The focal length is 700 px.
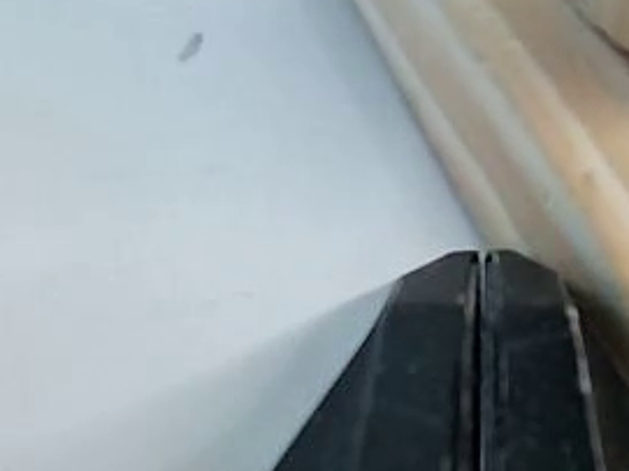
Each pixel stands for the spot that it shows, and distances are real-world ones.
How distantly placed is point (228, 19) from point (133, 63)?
0.051 ft

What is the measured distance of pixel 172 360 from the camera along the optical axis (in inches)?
3.77

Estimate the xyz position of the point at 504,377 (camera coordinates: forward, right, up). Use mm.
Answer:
(68, 19, -14)

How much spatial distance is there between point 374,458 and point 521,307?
26 millimetres

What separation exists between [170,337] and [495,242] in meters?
0.044

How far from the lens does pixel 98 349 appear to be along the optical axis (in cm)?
9.7

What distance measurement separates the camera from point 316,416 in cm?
6.8

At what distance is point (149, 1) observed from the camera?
4.55 inches

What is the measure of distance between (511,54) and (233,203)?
0.146 feet

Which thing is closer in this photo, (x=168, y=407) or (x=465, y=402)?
(x=465, y=402)

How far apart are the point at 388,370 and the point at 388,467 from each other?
0.012 metres

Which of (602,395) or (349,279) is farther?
(349,279)

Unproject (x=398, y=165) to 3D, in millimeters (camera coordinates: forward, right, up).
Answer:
(105, 13, 10)

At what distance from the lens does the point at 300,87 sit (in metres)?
0.110

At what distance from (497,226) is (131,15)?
0.065 m

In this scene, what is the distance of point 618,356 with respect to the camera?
70mm

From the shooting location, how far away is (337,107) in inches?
4.28

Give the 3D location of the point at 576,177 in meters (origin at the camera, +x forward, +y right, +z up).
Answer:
(0.074, 0.029, 0.006)

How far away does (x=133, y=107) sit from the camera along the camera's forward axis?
0.109 meters

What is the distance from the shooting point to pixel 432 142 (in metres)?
0.103

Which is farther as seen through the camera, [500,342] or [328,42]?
[328,42]
